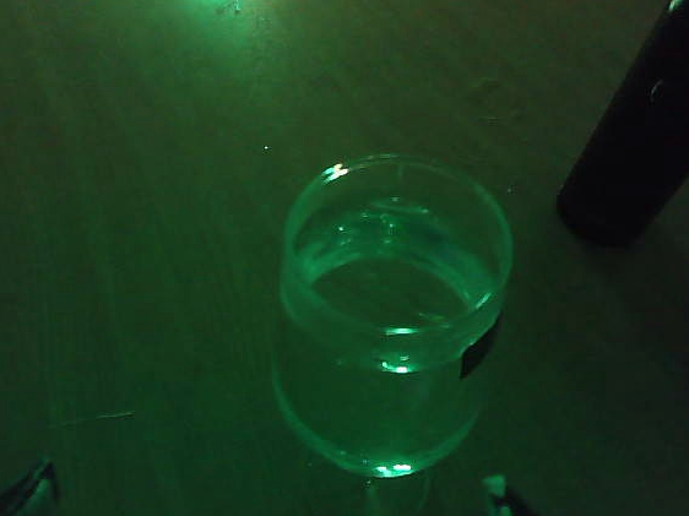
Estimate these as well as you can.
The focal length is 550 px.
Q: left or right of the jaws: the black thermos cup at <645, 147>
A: right
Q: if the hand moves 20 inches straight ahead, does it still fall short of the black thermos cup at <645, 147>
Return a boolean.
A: false
